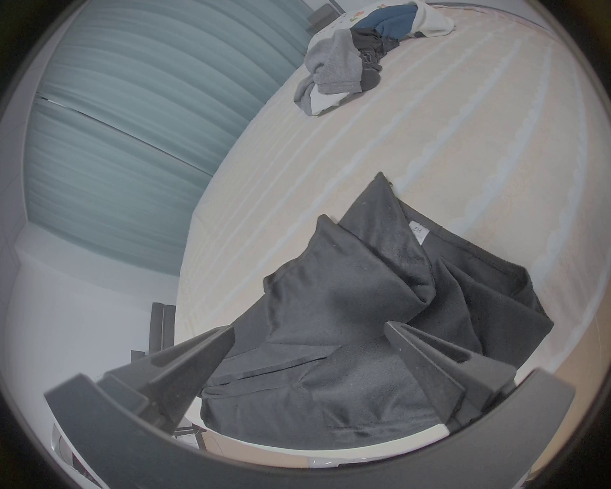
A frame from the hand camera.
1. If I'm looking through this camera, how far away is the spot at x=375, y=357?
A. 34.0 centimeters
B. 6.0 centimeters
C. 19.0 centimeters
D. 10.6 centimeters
D
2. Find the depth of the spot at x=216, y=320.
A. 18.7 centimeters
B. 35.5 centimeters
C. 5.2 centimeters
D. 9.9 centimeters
B
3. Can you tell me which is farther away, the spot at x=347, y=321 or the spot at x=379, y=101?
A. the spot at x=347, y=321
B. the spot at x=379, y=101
B
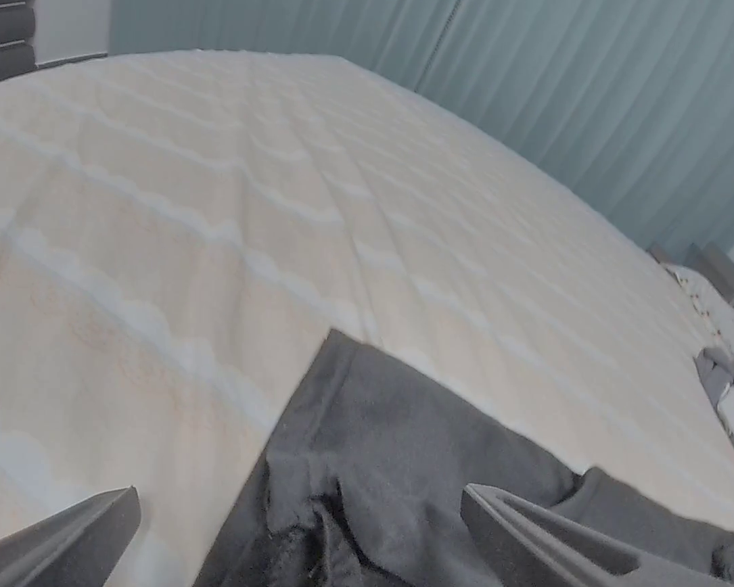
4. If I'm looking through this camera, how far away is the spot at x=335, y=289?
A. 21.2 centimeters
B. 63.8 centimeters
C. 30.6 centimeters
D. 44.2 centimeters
A
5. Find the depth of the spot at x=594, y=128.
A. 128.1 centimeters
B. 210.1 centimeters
A
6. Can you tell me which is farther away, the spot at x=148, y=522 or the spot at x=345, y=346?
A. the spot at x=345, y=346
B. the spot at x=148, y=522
A
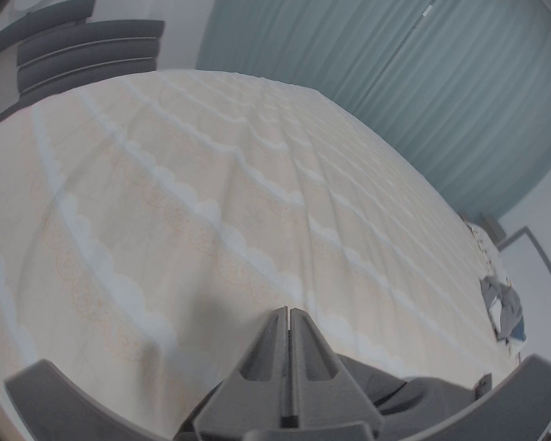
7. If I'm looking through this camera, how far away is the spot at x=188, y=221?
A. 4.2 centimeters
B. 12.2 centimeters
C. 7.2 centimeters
B
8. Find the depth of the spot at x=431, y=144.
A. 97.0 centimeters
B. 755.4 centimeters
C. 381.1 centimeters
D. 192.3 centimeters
A
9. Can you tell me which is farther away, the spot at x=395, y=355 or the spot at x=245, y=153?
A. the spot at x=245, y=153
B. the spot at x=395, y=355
A
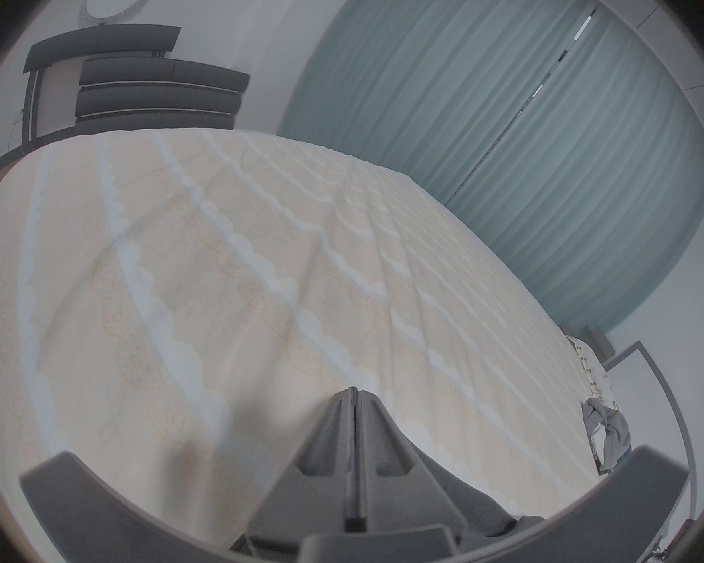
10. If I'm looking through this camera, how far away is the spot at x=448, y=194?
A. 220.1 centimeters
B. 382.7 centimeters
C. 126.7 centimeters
C
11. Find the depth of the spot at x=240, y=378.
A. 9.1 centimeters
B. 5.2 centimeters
A
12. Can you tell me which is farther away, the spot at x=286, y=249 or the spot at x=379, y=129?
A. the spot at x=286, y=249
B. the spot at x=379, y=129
B
